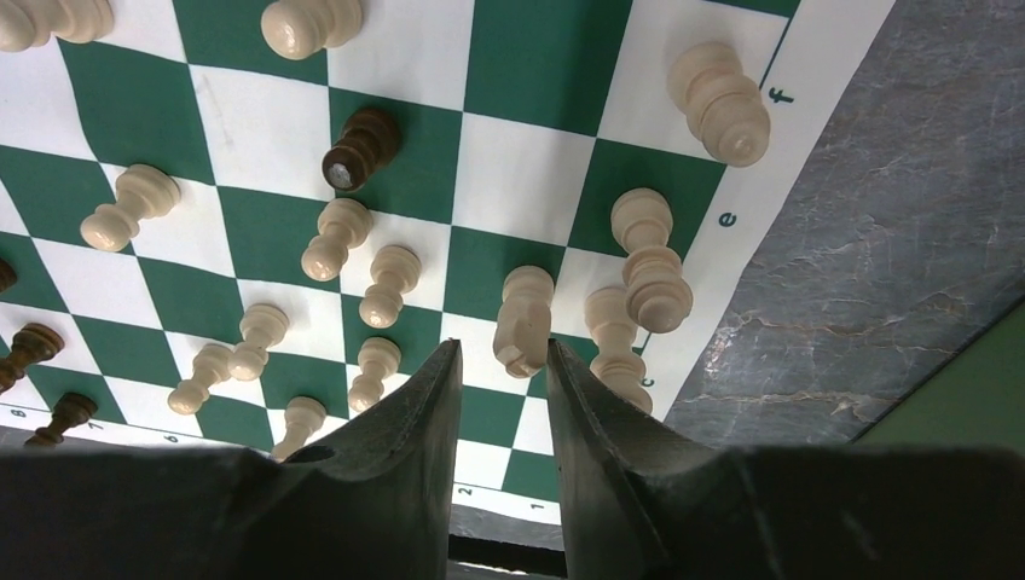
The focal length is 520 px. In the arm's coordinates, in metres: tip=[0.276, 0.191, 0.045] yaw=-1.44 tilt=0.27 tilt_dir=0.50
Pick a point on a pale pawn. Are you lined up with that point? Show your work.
Pale pawn: pixel (148, 193)
Spot straight below the gripper: (503, 352)
Error right in the image ≈ -0.109 m
Error up in the image ≈ 0.035 m
Image right, in the arm's axes = (cos(yaw), sin(yaw)) = (cos(-1.44), sin(-1.44)) = (0.130, -0.991)
Image up, in the arm's axes = (-sin(yaw), cos(yaw)) = (0.991, 0.130)
Move = error right · image right + error up · image up = -0.109 · (0.130, -0.991) + 0.035 · (0.991, 0.130) = (0.021, 0.113) m
Target = tip + move = (0.276, 0.191) + (0.021, 0.113) = (0.297, 0.304) m
Length of the move = √(0.021² + 0.113²) = 0.115 m
Lined up (within 0.02 m)? 0.115 ≥ 0.02, so no
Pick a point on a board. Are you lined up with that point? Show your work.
Board: pixel (517, 85)
Spot straight below the gripper: (503, 352)
Error right in the image ≈ 0.002 m
Error up in the image ≈ 0.065 m
Image right, in the arm's axes = (cos(yaw), sin(yaw)) = (cos(-1.44), sin(-1.44)) = (0.130, -0.991)
Image up, in the arm's axes = (-sin(yaw), cos(yaw)) = (0.991, 0.130)
Move = error right · image right + error up · image up = 0.002 · (0.130, -0.991) + 0.065 · (0.991, 0.130) = (0.065, 0.006) m
Target = tip + move = (0.276, 0.191) + (0.065, 0.006) = (0.341, 0.197) m
Length of the move = √(0.065² + 0.006²) = 0.065 m
Lined up (within 0.02 m)? 0.065 ≥ 0.02, so no
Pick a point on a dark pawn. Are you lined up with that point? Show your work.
Dark pawn: pixel (364, 150)
Spot straight below the gripper: (503, 352)
Error right in the image ≈ -0.035 m
Error up in the image ≈ 0.054 m
Image right, in the arm's axes = (cos(yaw), sin(yaw)) = (cos(-1.44), sin(-1.44)) = (0.130, -0.991)
Image up, in the arm's axes = (-sin(yaw), cos(yaw)) = (0.991, 0.130)
Move = error right · image right + error up · image up = -0.035 · (0.130, -0.991) + 0.054 · (0.991, 0.130) = (0.049, 0.042) m
Target = tip + move = (0.276, 0.191) + (0.049, 0.042) = (0.325, 0.233) m
Length of the move = √(0.049² + 0.042²) = 0.065 m
Lined up (within 0.02 m)? 0.065 ≥ 0.02, so no
